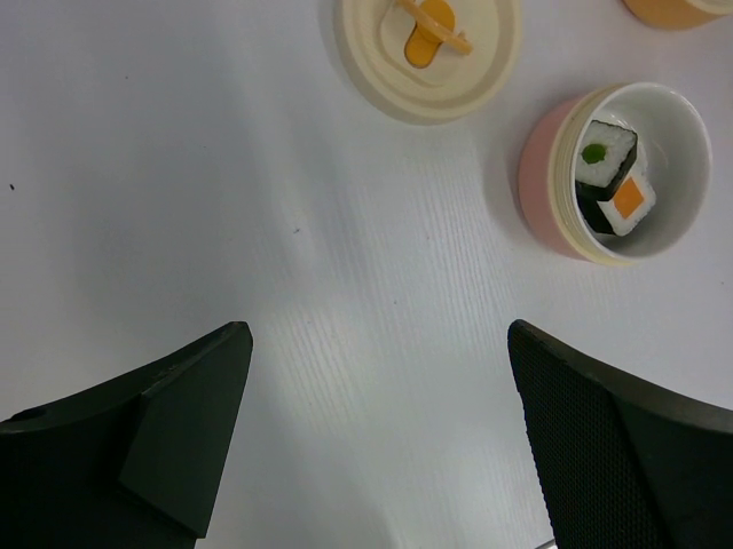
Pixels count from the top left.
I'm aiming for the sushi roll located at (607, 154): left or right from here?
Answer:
Right.
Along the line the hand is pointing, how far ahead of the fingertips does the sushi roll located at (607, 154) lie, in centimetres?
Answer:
About 15.0 centimetres.
